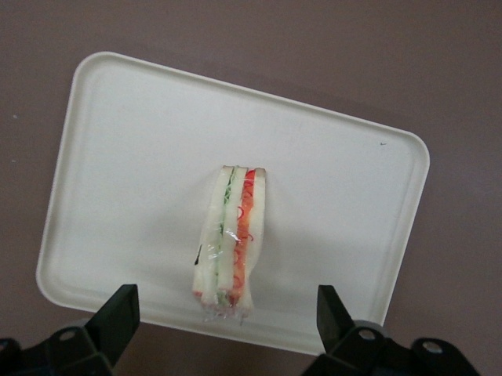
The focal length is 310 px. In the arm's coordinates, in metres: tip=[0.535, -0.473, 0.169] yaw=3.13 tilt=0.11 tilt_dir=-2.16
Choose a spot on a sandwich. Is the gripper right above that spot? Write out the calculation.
Sandwich: at (230, 239)
Where the gripper would land: (231, 249)
Offset right in the image: about 0.000 m
Offset up in the image: about 0.006 m
Image right, in the arm's axes = (cos(yaw), sin(yaw)) = (cos(3.13), sin(3.13)) = (-1.000, 0.012)
Image up, in the arm's axes = (-sin(yaw), cos(yaw)) = (-0.012, -1.000)
Move = offset right * image right + offset up * image up = 0.000 * (-1.000, 0.012) + 0.006 * (-0.012, -1.000) = (0.000, -0.006) m
New position = tip + move = (0.535, -0.473) + (0.000, -0.006) = (0.535, -0.479) m
Distance to move = sqrt(0.000^2 + (-0.006)^2) = 0.006 m
Lined up (within 0.02 m)? 0.006 < 0.02, so yes
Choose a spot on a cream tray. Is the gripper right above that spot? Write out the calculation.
Cream tray: at (125, 157)
Where the gripper would land: (231, 249)
Offset right in the image: about -0.109 m
Offset up in the image: about 0.079 m
Image right, in the arm's axes = (cos(yaw), sin(yaw)) = (cos(3.13), sin(3.13)) = (-1.000, 0.012)
Image up, in the arm's axes = (-sin(yaw), cos(yaw)) = (-0.012, -1.000)
Move = offset right * image right + offset up * image up = -0.109 * (-1.000, 0.012) + 0.079 * (-0.012, -1.000) = (0.108, -0.080) m
New position = tip + move = (0.535, -0.473) + (0.108, -0.080) = (0.643, -0.553) m
Distance to move = sqrt(0.108^2 + (-0.080)^2) = 0.134 m
Lined up (within 0.02 m)? 0.134 >= 0.02, so no
